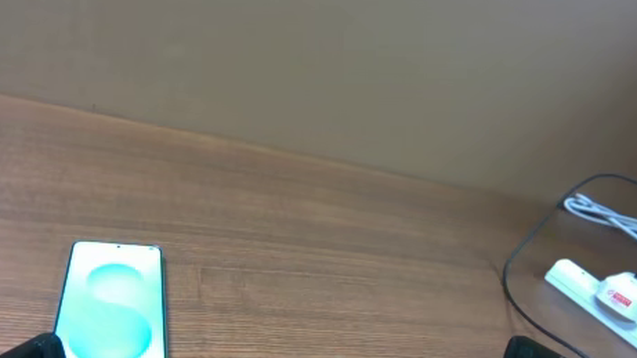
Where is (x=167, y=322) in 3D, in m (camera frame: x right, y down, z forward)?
(-0.108, 0.103, 0.309)

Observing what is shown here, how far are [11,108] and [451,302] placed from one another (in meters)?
0.530

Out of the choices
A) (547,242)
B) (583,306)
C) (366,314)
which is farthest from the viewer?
(547,242)

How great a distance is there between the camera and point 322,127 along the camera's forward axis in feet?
2.177

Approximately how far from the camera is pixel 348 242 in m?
0.495

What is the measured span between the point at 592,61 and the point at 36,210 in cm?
78.8

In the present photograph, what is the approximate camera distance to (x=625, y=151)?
0.854 meters

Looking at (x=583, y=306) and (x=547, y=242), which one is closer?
(x=583, y=306)

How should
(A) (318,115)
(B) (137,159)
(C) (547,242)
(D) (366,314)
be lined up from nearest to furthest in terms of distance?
(D) (366,314), (B) (137,159), (A) (318,115), (C) (547,242)

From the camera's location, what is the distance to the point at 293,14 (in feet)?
1.873

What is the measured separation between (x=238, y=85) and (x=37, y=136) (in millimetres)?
248

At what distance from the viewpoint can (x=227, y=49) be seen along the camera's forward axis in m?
0.570

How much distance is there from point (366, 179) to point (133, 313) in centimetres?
43.5

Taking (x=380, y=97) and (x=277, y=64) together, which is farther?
(x=380, y=97)

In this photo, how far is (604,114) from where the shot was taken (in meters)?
0.794

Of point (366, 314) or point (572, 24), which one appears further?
point (572, 24)

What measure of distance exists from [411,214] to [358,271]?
0.187 m

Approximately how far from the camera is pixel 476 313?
46.1 cm

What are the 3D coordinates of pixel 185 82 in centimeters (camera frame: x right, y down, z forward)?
(-17.3, -12.5, 57.7)

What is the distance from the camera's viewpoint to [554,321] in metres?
0.500

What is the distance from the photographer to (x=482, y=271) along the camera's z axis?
1.785ft

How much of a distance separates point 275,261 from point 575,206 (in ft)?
2.281

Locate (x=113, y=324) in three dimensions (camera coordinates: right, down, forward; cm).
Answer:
(-13.6, 9.6, 28.4)
